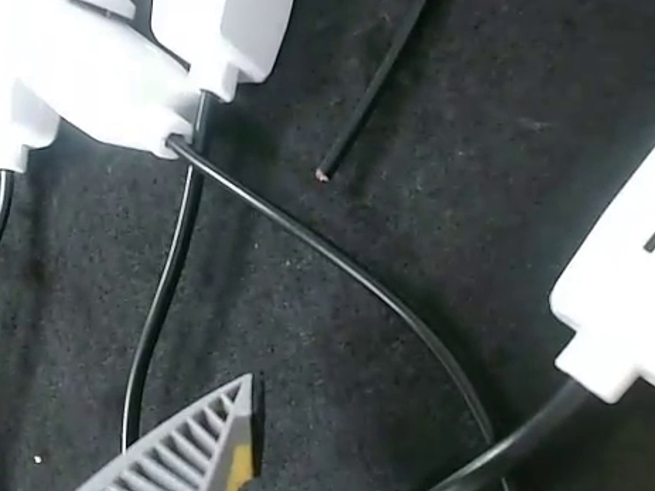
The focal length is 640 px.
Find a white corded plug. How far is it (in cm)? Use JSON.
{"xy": [218, 13], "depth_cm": 13.9}
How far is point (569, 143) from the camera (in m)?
0.130
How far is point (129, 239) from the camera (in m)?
0.173
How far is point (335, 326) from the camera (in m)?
0.147
